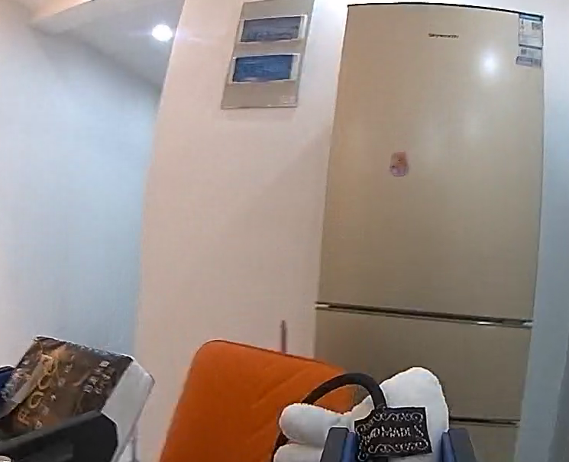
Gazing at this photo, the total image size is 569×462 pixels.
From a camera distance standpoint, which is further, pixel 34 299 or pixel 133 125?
pixel 133 125

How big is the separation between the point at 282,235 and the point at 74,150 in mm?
2061

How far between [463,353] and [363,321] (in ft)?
0.813

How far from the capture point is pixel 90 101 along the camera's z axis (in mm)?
3075

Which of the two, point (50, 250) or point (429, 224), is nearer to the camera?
point (429, 224)

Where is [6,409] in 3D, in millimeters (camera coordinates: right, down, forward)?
(-113, 60, 151)

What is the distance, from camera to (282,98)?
1748mm

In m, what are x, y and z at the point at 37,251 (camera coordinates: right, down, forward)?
(-1.635, 0.055, 2.774)

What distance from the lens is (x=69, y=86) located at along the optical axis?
9.448 feet

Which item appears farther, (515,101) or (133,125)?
(133,125)

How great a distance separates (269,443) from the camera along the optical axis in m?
0.699

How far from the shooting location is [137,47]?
2.942m

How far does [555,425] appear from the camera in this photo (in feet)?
4.276

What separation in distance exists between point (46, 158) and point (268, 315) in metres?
2.059

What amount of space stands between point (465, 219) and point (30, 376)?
1000 millimetres

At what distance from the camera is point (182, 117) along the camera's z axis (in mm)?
1892

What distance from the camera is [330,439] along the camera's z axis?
10.2cm

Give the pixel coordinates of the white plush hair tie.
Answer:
(391,454)
